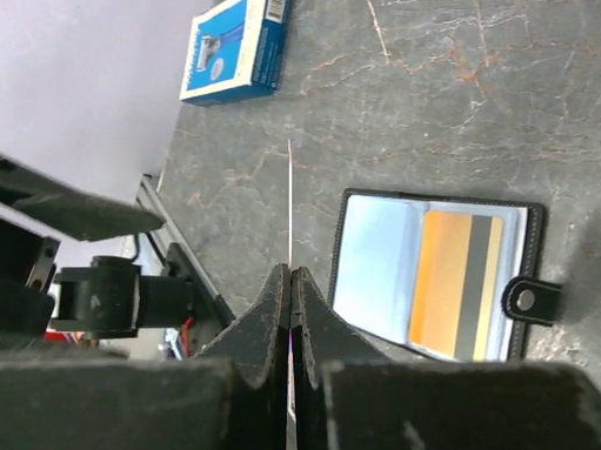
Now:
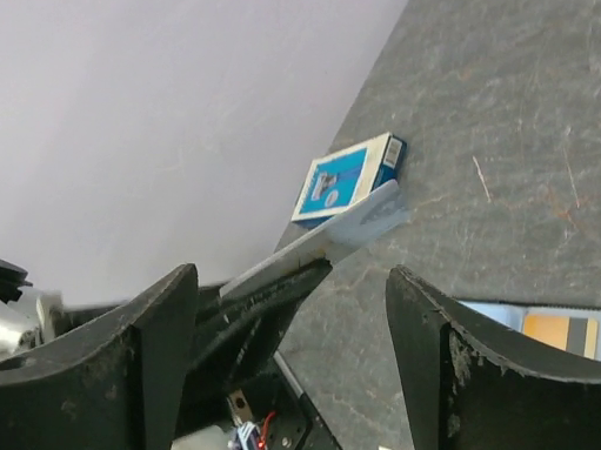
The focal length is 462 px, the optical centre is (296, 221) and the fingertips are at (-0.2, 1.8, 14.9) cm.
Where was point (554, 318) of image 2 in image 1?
[456, 216]
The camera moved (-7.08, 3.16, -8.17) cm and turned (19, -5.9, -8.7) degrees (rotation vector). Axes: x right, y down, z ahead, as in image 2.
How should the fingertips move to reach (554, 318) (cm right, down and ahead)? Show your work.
In image 1: (456, 216)
Lens distortion: small
Corrected for the turn = (456, 216) rotated by (-19, 5.9, 8.7) degrees = (510, 409)
Shift in y = 409 - 318 = 91 px
Pixels from centre = 409 - 221 = 188 px
Depth = (focal length * move down - pixels from centre * move ahead) / shift = (462 * 3.16 - 188 * (-8.17)) / 91 = (1459.92 - (-1535.96)) / 91 = 2995.88 / 91 = 32.9 cm
Right of the camera: about 18.5 cm
Down from the camera: about 7.0 cm
From the fingertips = (right, down, depth) - fingertips = (18.5, 7.0, 32.9) - (-0.2, 1.8, 14.9) = (18.7, 5.2, 18.0) cm
Between the fingers? no
